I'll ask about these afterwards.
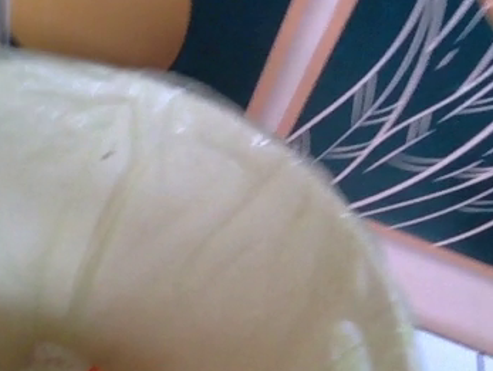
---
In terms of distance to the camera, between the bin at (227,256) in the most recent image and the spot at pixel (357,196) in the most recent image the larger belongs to the spot at pixel (357,196) in the most recent image.
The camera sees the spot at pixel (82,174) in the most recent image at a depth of 30.3 centimeters.
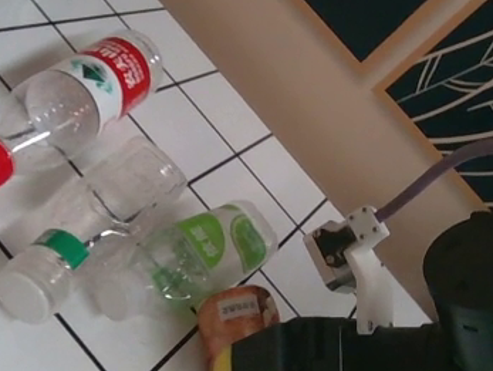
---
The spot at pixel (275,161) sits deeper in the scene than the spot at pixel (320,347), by 33.2 centimeters.
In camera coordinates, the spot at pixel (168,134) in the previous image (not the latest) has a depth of 28.9 centimeters.
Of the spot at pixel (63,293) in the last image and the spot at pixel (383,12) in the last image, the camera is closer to the spot at pixel (63,293) in the last image.
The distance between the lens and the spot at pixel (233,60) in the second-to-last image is 46.6 centimeters.
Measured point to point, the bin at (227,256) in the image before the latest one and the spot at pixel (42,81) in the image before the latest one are 13.4 centimeters apart.
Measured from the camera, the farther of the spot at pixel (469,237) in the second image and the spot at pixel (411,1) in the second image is the spot at pixel (411,1) in the second image.
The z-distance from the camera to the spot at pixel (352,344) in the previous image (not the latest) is 24.6 centimeters.
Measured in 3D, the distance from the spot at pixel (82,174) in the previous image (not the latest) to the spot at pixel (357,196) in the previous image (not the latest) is 30.0 centimeters.
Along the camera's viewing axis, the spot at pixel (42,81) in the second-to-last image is 26.2 centimeters out.
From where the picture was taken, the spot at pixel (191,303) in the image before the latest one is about 35.0 centimeters away.
